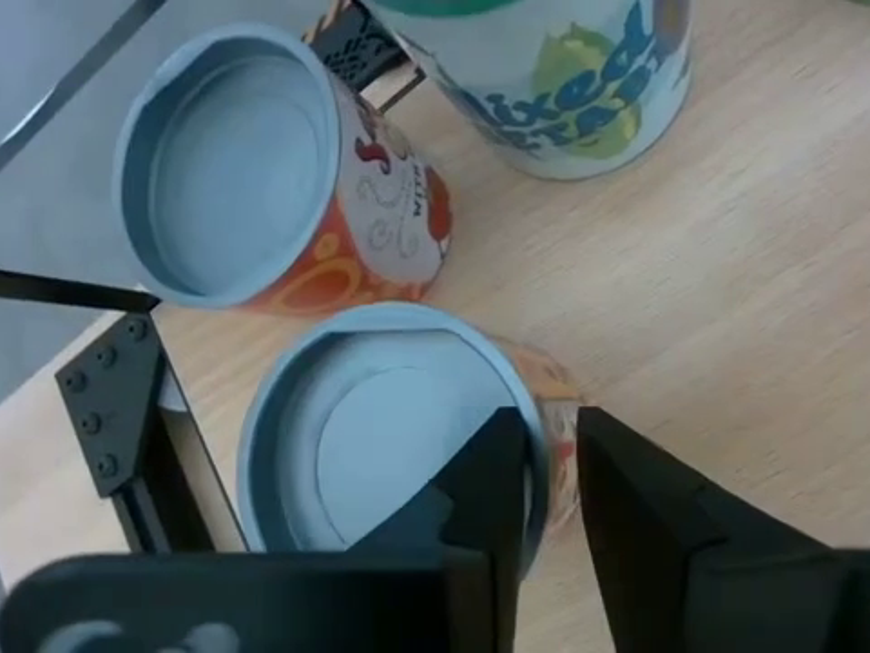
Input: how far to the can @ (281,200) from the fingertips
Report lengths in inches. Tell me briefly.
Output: The can @ (281,200) sits 3.0 inches from the gripper's fingertips.
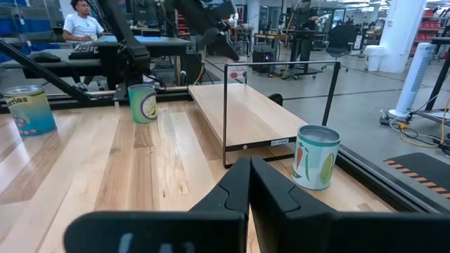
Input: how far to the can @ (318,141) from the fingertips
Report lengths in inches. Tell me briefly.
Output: The can @ (318,141) sits 9.7 inches from the gripper's fingertips.
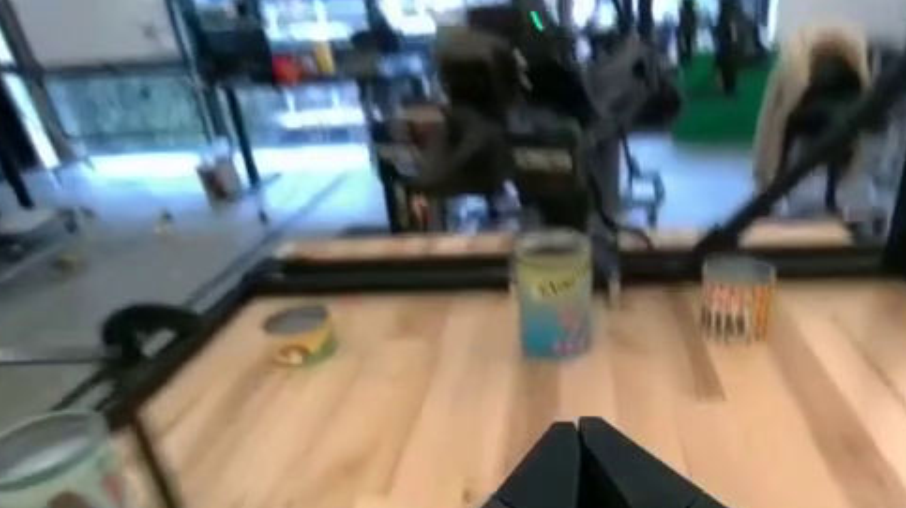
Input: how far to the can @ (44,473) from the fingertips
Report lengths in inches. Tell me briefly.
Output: The can @ (44,473) sits 13.6 inches from the gripper's fingertips.
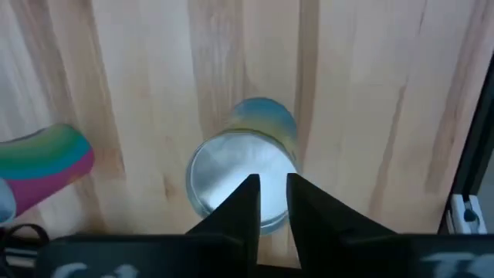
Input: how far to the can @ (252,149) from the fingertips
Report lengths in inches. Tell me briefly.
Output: The can @ (252,149) sits 1.1 inches from the gripper's fingertips.
